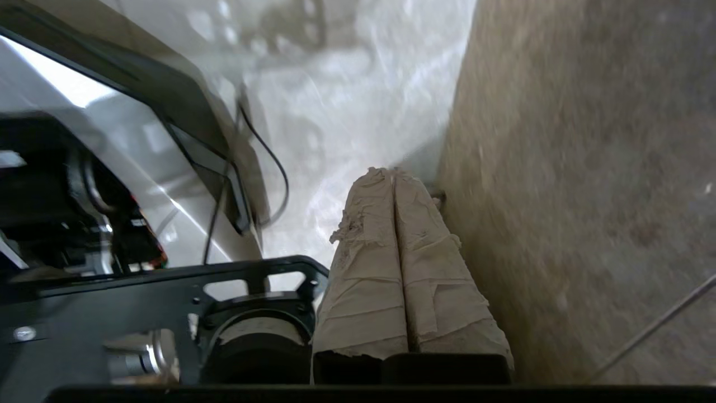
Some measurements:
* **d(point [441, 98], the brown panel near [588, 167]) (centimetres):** 36.1
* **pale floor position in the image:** [346, 101]
